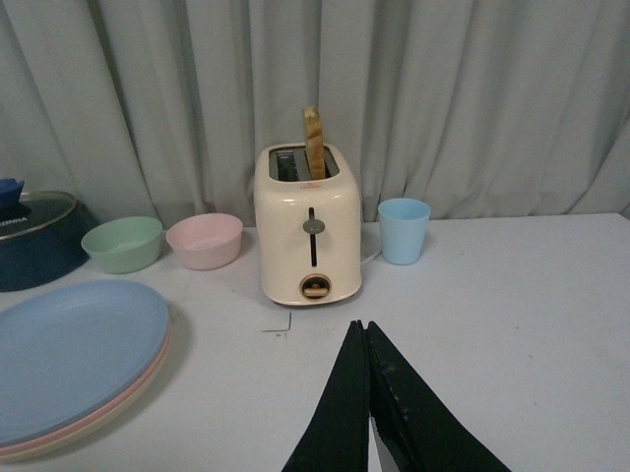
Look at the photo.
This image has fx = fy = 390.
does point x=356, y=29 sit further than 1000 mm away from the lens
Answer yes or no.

no

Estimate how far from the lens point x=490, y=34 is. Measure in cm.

55.1 cm

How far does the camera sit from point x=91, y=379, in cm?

41.6 cm

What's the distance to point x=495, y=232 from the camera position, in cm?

68.9 cm

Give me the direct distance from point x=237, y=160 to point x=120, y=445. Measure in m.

0.421 m

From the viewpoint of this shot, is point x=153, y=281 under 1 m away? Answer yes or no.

yes

